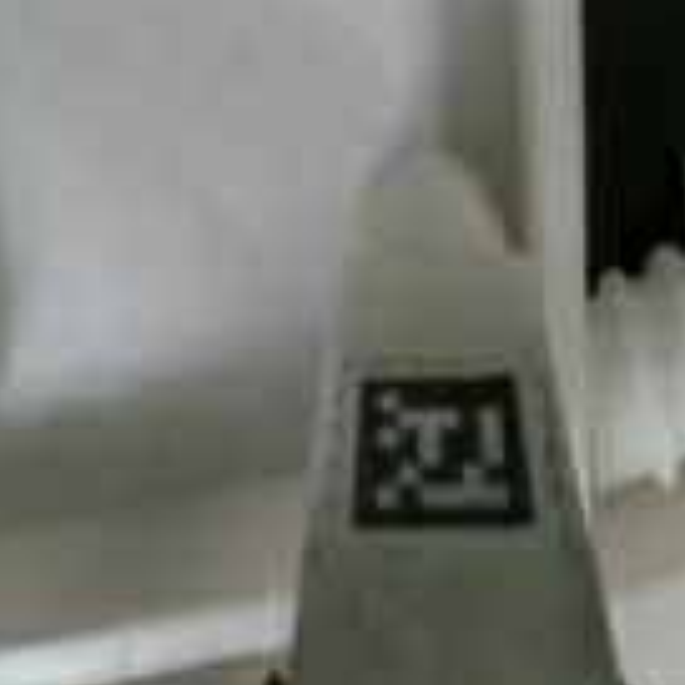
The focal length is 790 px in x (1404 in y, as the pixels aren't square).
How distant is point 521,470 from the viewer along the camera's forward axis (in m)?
0.078

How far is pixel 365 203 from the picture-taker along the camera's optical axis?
0.487ft

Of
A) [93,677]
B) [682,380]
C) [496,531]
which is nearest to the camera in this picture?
[496,531]

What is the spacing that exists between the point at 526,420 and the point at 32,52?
10.7 centimetres

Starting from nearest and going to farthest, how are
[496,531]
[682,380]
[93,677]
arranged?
[496,531] < [682,380] < [93,677]

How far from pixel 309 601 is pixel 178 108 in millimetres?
92

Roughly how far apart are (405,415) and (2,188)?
10.3 centimetres

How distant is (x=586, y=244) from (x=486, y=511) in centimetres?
8.7

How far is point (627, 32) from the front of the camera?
0.470 feet

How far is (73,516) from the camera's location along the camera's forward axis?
0.172m

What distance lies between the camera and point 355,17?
144 millimetres

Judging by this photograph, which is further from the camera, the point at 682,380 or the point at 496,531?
the point at 682,380

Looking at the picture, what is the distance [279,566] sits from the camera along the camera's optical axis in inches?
5.81

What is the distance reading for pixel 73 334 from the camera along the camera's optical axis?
0.536 feet

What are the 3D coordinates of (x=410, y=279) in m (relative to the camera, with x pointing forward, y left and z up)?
(0.103, -0.009, 0.005)

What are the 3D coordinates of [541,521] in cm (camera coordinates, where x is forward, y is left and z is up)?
(7.4, -1.9, -0.9)

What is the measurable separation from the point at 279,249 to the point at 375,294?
0.188 ft

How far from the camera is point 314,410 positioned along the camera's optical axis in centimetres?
16.4

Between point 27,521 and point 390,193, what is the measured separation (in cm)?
8.9

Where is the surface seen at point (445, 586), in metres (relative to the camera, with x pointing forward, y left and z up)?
(0.070, -0.009, -0.012)

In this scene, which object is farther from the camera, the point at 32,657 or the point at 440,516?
the point at 32,657

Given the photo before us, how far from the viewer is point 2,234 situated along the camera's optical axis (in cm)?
15.9

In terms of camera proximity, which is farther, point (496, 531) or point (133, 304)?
point (133, 304)
